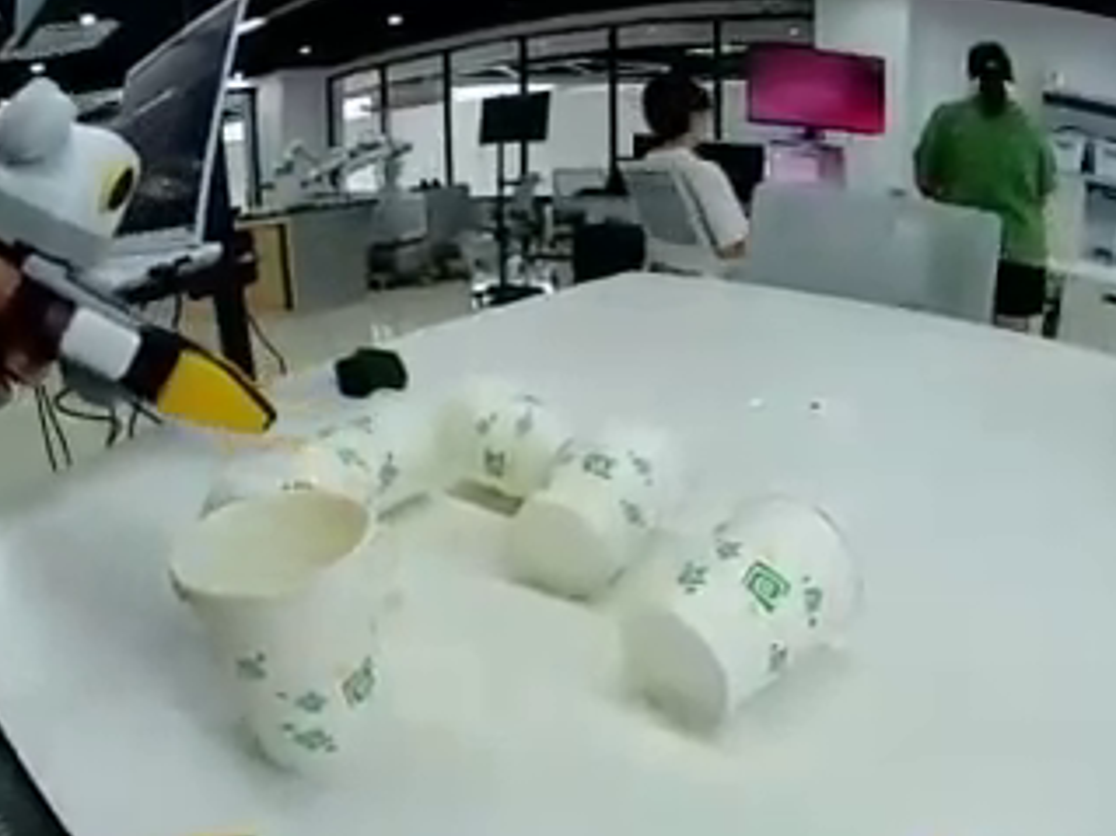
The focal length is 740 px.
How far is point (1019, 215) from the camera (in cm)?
191.4
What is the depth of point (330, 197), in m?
4.735
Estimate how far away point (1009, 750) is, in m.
0.250
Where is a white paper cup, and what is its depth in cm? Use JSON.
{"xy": [582, 529], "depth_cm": 33.5}
